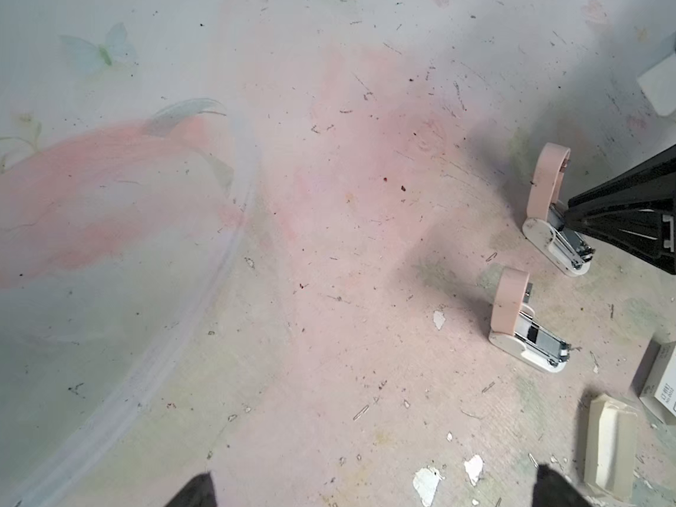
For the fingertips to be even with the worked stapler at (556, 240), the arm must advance 8.7 inches.
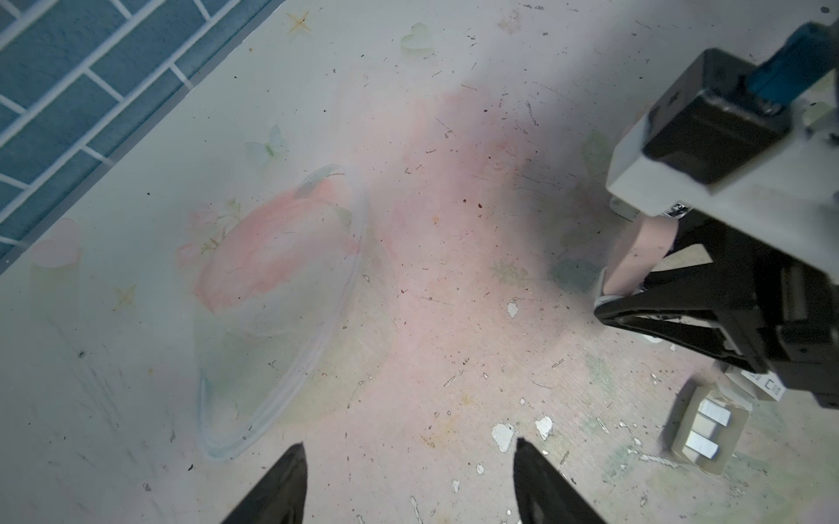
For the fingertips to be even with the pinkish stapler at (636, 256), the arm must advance 3.4 inches.
